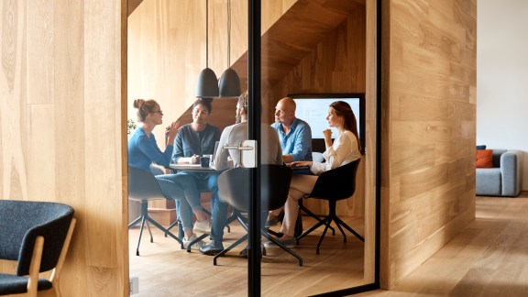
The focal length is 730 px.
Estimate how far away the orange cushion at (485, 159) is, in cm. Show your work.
Edges: (484, 149), (484, 168)
True size ≈ 29.3 cm
Size in pixels = 168 − 149 = 19 px
Depth = focal length × true size ÷ size in pixels = 730 × 29.3 ÷ 19 = 1125.7 cm
